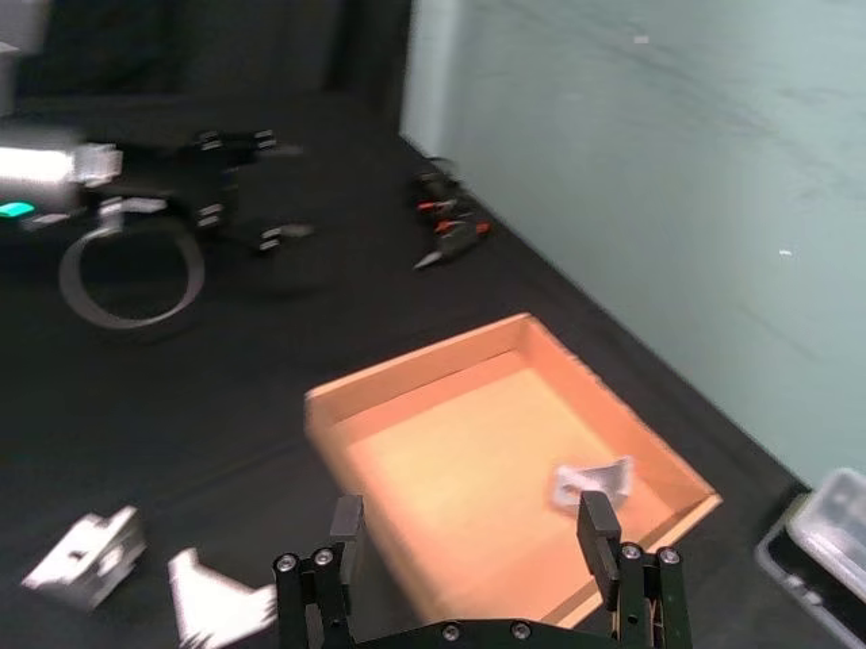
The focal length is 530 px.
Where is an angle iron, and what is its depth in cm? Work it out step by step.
Pixel: (591, 479)
Edges: (551, 491), (630, 482)
Size in pixels = sqrt((630 - 551)**2 + (491 - 482)**2) = 80 px
Physical size ~ 5.6 cm
Depth = focal length * physical size / size in pixels = 530 * 5.6 / 80 = 37.1 cm
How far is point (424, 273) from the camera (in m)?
0.535
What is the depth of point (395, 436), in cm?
38.4
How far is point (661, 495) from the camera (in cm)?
38.9
